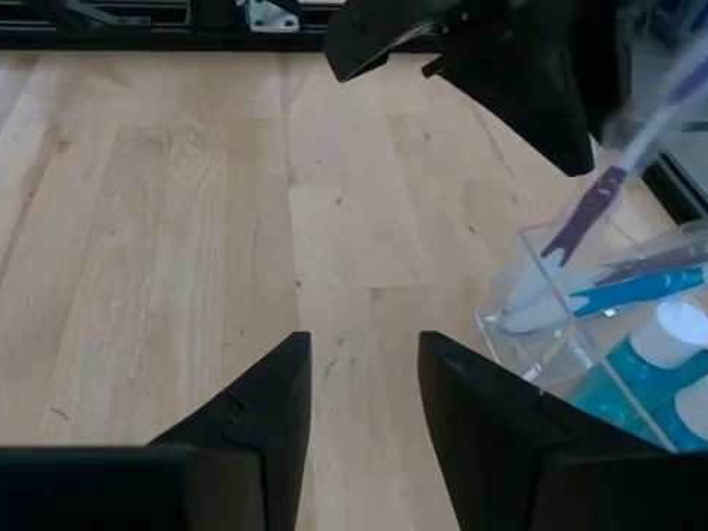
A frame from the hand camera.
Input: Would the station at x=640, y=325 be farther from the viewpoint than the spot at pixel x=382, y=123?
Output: Nope
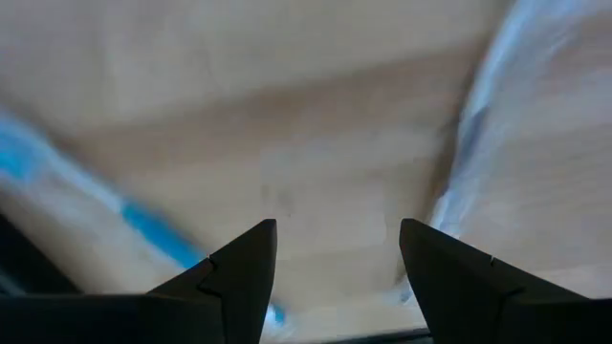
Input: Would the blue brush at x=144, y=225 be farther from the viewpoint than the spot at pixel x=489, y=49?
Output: Yep
